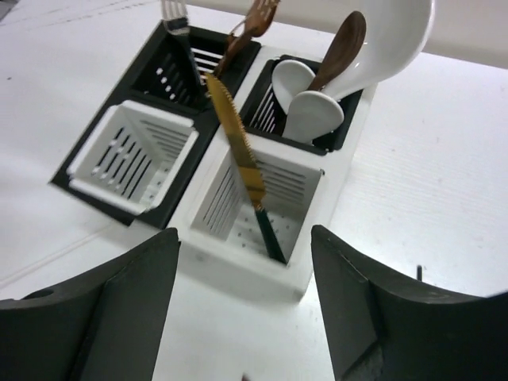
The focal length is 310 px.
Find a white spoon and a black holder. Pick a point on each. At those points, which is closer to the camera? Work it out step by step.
White spoon: at (314, 114), depth ≈ 25.0 cm
Black holder: at (161, 59), depth ≈ 30.3 cm
Comparison: 25.0 < 30.3
Closer to the camera: white spoon
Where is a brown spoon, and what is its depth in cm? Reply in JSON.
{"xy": [344, 48], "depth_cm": 23.7}
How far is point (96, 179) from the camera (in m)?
0.274
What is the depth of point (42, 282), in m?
0.352
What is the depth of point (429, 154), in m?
0.366
